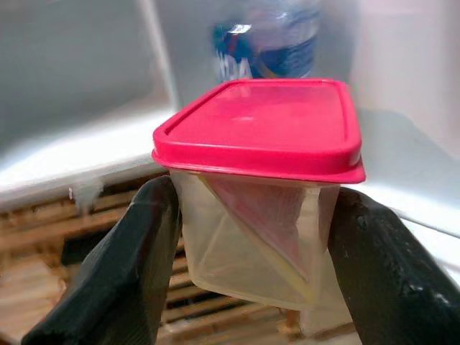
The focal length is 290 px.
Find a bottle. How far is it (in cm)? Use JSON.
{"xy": [275, 46], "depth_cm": 16.7}
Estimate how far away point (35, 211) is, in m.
0.384
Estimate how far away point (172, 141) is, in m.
0.079
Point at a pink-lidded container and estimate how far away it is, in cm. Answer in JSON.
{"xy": [259, 154], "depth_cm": 7.2}
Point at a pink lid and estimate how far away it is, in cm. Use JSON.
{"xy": [278, 129], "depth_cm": 8.5}
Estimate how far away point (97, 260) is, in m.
0.061
